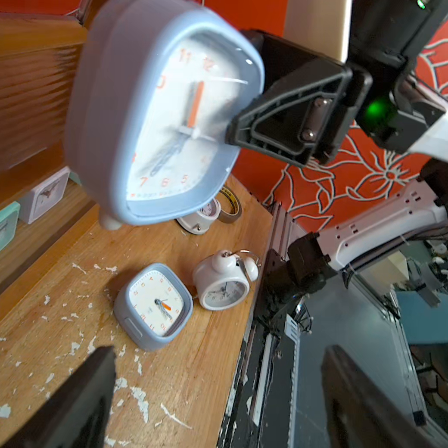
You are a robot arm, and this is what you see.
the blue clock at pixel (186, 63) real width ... 8.3 cm
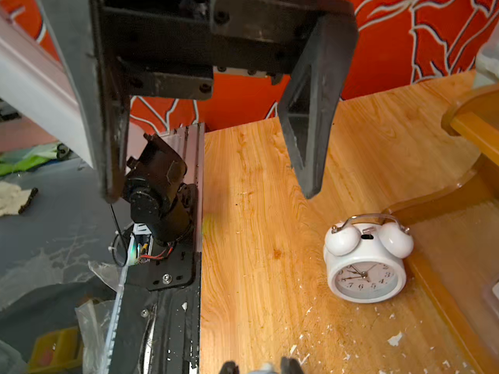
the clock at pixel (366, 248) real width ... 7.8 cm
